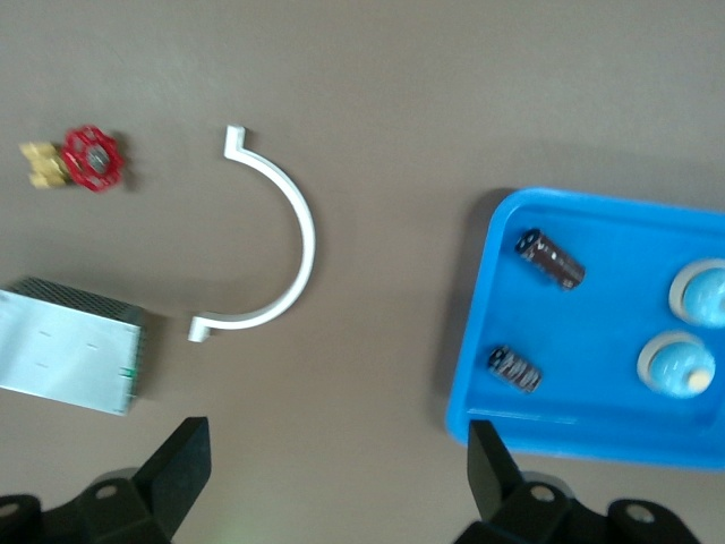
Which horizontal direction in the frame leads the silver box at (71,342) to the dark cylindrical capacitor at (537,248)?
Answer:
right
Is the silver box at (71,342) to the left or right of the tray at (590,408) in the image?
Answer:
left
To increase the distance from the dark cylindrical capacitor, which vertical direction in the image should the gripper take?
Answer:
down
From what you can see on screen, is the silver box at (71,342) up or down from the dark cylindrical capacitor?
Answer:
down
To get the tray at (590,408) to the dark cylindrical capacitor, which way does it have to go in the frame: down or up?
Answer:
up
